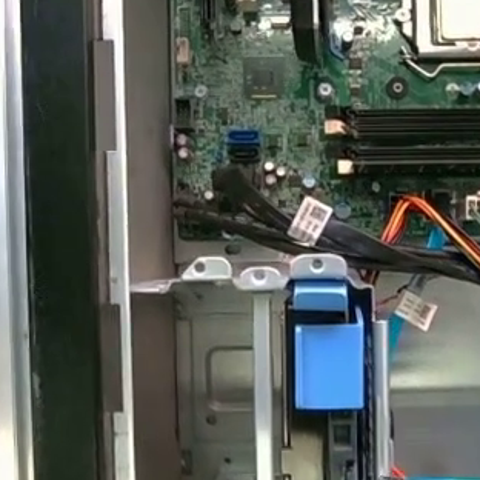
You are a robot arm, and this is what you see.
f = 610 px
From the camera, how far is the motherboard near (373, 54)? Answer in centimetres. Estimated at 32.5 cm.
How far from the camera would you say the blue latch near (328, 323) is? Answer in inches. Looks like 7.5 in.
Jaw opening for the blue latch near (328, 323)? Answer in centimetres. I'd estimate 2.2 cm.
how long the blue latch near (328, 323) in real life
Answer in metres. Around 0.040 m long.
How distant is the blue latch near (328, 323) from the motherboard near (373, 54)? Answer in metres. Somewhere around 0.193 m.
